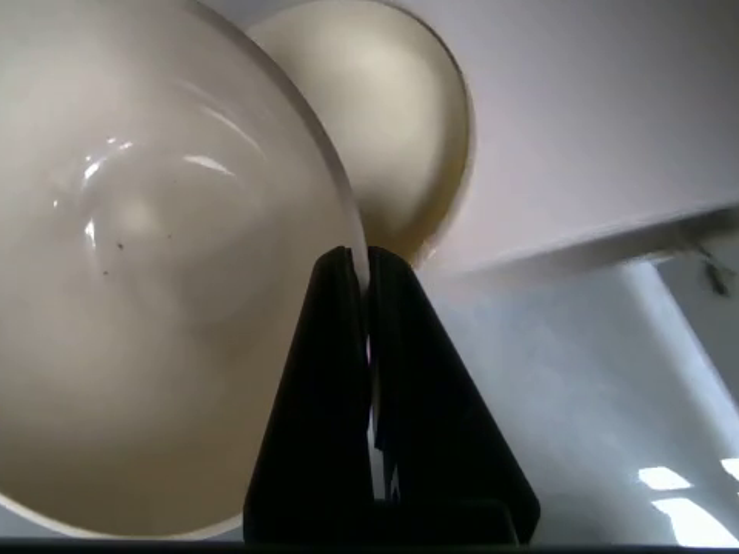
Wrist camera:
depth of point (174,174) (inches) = 6.6
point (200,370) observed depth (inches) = 7.1
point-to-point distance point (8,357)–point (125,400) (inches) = 1.7
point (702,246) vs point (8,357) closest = point (8,357)
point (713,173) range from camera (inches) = 8.3
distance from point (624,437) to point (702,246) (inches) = 10.0
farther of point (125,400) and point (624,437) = point (624,437)
